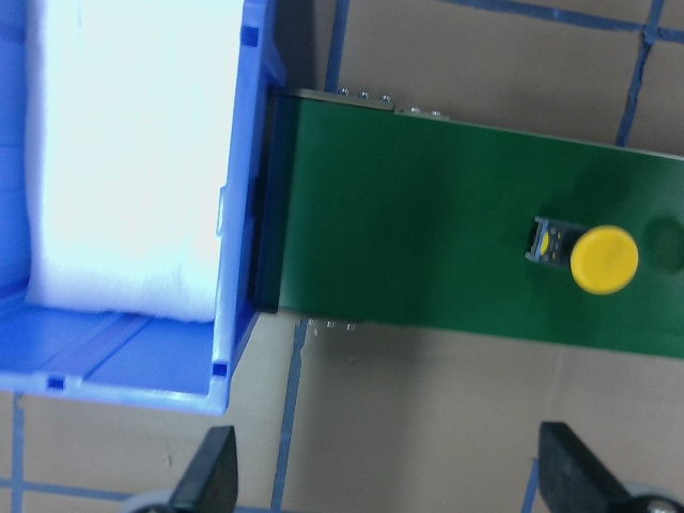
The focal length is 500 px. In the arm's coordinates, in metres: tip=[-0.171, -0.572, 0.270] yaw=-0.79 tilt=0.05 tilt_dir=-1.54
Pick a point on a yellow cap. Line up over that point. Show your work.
Yellow cap: at (604, 259)
Spot straight below the gripper: (353, 298)
Offset right in the image: about 0.153 m
Offset up in the image: about 0.032 m
Image right, in the arm's axes = (cos(yaw), sin(yaw)) = (cos(-0.79), sin(-0.79)) = (0.704, -0.710)
Image up, in the arm's axes = (-sin(yaw), cos(yaw)) = (0.710, 0.704)
Move = offset right * image right + offset up * image up = 0.153 * (0.704, -0.710) + 0.032 * (0.710, 0.704) = (0.130, -0.086) m
Target = tip + move = (-0.171, -0.572) + (0.130, -0.086) = (-0.041, -0.658) m
Length of the move = sqrt(0.130^2 + (-0.086)^2) = 0.156 m
Lined up before the move (within 0.02 m)? 0.156 >= 0.02, so no
